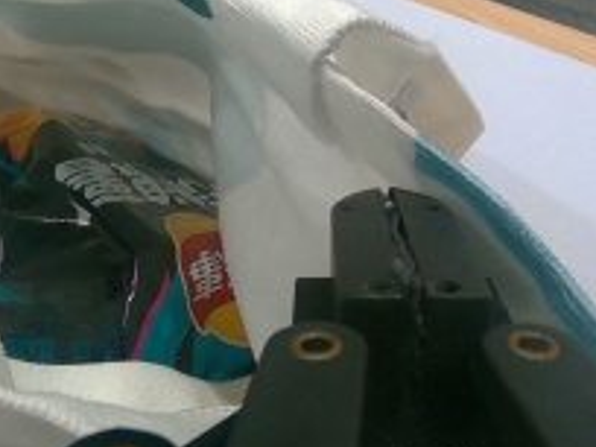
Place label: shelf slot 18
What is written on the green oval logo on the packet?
The logo is red and yellow, not green.

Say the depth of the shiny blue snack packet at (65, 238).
20.2 centimetres

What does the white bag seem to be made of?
Woven fabric, perhaps canvas

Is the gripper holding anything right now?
No, its jaws look closed with nothing visible between them.

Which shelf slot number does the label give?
The label gives shelf slot 18.

